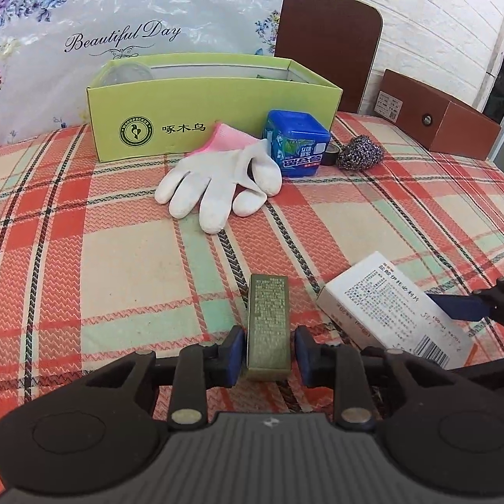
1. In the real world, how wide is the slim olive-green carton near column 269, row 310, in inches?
0.9 in wide.
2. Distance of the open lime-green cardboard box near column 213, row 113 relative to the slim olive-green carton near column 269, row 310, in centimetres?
Approximately 22.1 cm.
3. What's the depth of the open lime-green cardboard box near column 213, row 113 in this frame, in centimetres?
Close to 26.6 cm.
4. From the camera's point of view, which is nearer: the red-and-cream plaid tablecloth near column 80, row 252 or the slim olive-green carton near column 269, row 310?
Pretty sure it's the slim olive-green carton.
